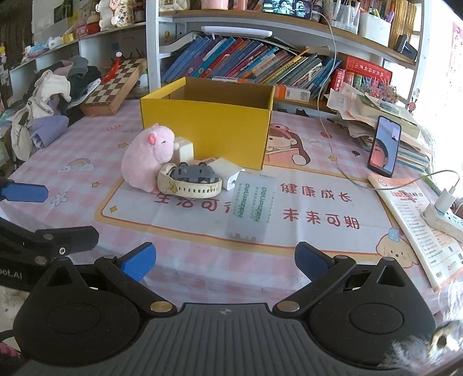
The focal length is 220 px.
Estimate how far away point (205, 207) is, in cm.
31.7
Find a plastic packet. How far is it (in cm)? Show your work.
Location: (252, 207)
Edge pixels: (231, 203), (271, 211)
Apparent size = √((271 − 231)² + (211 − 203)²) = 41 px
Real size ≈ 4.3 cm
Depth = focal length × real size ÷ apparent size = 220 × 4.3 ÷ 41 = 23.1 cm
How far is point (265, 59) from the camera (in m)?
0.636
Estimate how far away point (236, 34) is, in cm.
57.2
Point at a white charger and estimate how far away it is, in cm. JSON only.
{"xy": [226, 171], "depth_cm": 34.4}
